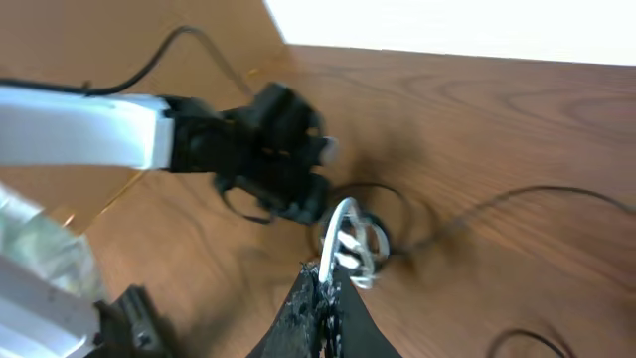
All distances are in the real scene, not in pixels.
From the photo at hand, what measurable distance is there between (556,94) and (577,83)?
0.035 metres

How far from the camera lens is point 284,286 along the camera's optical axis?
0.478m

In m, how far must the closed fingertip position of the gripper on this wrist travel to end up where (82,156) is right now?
0.236

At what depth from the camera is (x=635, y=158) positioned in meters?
0.386

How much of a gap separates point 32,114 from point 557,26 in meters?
0.660

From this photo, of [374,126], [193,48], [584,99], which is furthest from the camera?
[193,48]

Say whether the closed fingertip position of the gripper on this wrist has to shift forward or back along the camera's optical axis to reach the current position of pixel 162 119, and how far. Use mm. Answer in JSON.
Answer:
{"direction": "forward", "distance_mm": 167}

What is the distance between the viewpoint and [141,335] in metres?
0.494

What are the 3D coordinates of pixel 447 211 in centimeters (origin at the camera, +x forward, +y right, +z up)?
(44.4, 18.3, -4.7)

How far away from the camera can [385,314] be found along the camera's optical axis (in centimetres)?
39.4

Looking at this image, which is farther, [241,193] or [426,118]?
[241,193]

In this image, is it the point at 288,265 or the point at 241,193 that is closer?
the point at 288,265

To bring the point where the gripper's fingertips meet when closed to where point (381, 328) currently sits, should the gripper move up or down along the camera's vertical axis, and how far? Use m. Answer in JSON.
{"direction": "down", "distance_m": 0.147}

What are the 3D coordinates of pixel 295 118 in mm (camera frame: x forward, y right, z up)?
(349, -21, 63)

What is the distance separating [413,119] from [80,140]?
501 millimetres

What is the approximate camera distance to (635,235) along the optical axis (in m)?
0.338

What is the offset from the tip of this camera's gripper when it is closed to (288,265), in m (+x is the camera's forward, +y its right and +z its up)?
(0.405, -0.041, -0.100)

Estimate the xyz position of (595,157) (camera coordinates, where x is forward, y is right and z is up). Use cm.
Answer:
(40.5, 35.6, 2.5)

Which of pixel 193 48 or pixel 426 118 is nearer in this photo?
pixel 426 118

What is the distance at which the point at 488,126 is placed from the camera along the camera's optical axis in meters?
0.505

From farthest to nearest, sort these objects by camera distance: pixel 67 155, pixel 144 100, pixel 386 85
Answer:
1. pixel 386 85
2. pixel 144 100
3. pixel 67 155

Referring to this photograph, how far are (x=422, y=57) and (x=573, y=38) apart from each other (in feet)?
0.869

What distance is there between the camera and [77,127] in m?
0.234

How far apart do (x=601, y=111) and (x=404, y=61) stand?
37.3 centimetres

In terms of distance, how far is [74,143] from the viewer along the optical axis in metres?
0.236

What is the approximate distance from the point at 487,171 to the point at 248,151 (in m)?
0.339

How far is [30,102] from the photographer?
21.5 cm
